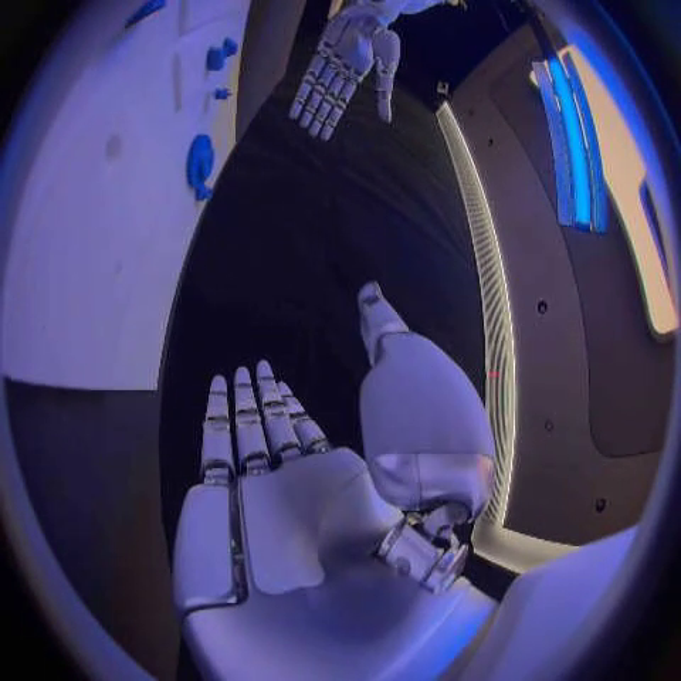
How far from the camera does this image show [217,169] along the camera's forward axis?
0.251m
